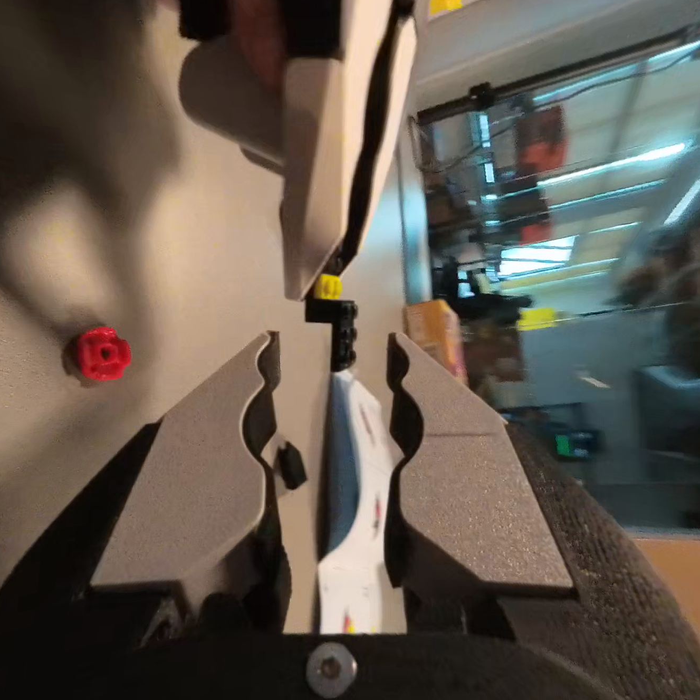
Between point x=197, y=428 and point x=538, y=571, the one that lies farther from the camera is point x=197, y=428.
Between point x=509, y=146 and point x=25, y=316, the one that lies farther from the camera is point x=509, y=146.
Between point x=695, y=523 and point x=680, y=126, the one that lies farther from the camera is point x=680, y=126.
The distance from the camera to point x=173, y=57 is 7.1 inches.
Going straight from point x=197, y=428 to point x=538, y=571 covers 2.8 inches.
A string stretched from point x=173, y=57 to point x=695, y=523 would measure 193.6 inches.
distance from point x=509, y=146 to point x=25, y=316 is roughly 149.2 inches
